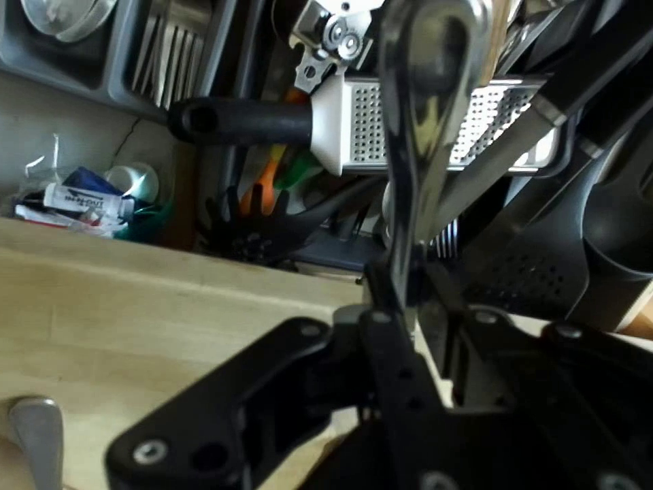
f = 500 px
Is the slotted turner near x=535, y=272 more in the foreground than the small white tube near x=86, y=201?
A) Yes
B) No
B
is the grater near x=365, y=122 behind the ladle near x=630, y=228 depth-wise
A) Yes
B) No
B
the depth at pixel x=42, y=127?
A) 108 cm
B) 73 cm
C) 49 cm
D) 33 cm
D
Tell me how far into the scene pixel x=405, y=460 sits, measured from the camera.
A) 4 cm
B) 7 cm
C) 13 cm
B
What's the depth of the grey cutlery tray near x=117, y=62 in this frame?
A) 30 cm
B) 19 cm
A
